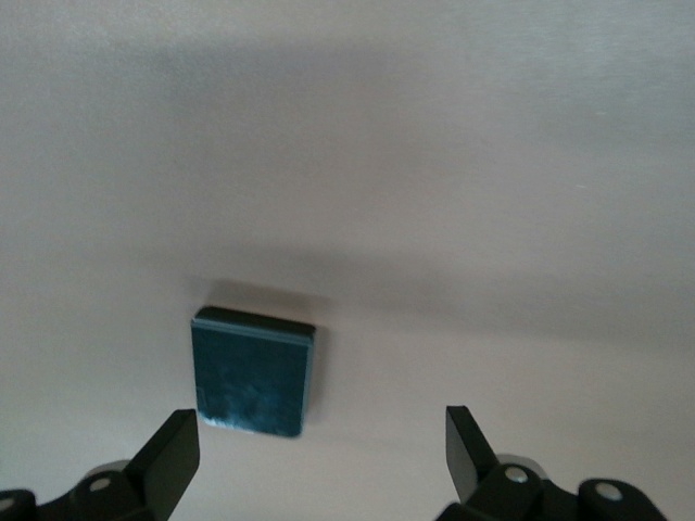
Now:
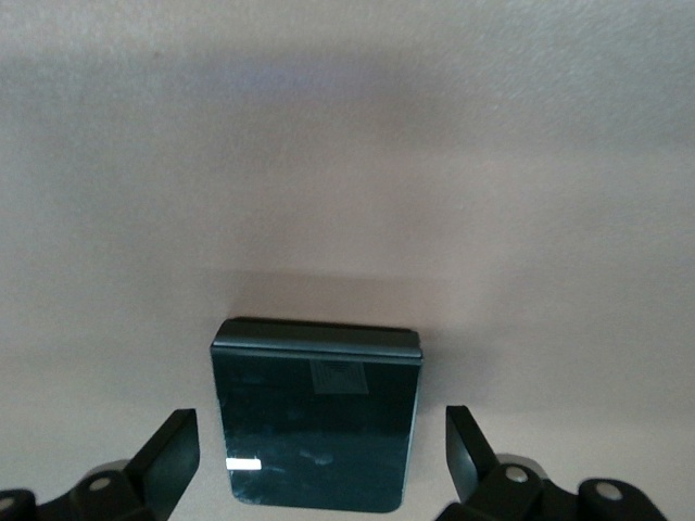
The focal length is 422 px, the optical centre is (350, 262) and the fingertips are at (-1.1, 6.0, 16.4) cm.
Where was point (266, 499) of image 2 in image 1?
[223, 422]
